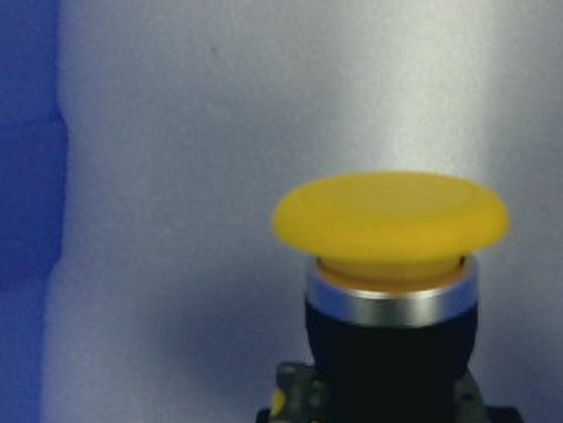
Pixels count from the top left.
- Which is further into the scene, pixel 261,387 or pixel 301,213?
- pixel 261,387
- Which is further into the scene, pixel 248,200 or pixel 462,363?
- pixel 248,200
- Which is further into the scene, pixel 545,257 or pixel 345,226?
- pixel 545,257
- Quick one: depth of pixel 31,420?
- approx. 20.1 centimeters
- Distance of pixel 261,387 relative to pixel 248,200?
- approx. 4.9 centimeters
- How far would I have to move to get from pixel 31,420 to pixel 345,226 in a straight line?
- approx. 11.2 centimeters
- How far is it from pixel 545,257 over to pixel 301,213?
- approx. 7.5 centimeters
